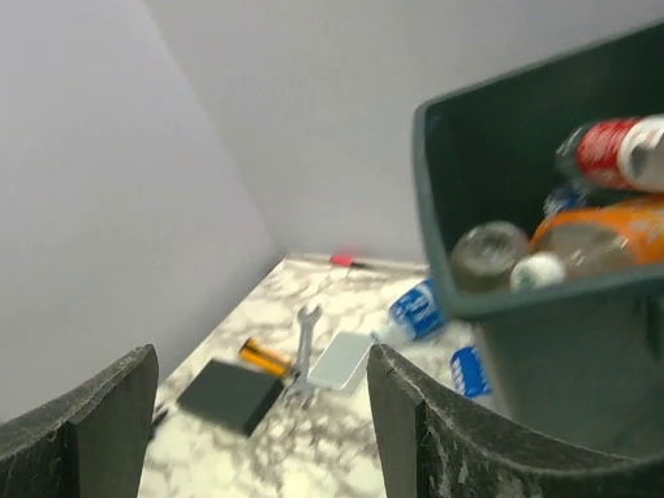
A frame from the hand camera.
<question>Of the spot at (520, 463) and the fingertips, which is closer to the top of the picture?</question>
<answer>the fingertips</answer>
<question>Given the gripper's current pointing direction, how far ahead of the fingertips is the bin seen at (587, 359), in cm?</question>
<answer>about 6.6 centimetres</answer>
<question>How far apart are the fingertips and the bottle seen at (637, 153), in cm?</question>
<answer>about 37.2 centimetres</answer>
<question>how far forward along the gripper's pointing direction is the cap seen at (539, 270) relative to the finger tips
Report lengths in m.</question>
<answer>about 0.143 metres</answer>
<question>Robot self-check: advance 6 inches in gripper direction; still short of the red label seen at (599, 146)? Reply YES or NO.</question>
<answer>YES</answer>
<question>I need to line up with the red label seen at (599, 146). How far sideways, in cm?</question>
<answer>right by 26.6 centimetres</answer>
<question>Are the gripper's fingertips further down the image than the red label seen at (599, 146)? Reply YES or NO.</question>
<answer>YES</answer>
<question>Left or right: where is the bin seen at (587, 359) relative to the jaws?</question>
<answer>right</answer>
